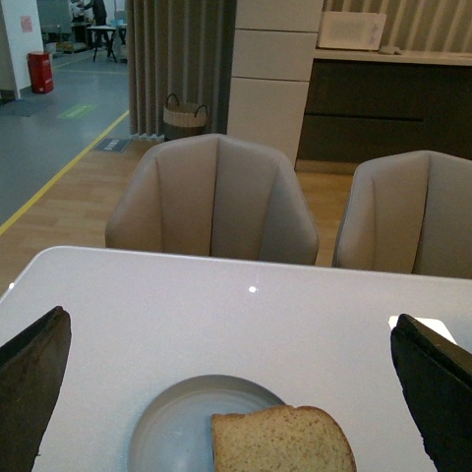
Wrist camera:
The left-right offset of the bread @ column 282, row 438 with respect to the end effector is 8.6cm to the right.
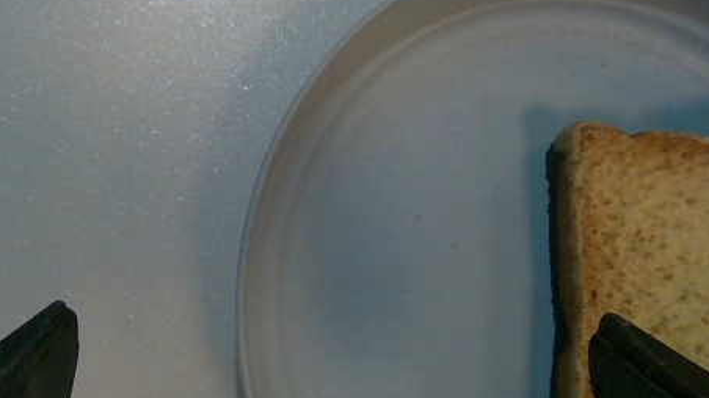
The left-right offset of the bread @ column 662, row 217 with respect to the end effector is 9.2cm to the right.
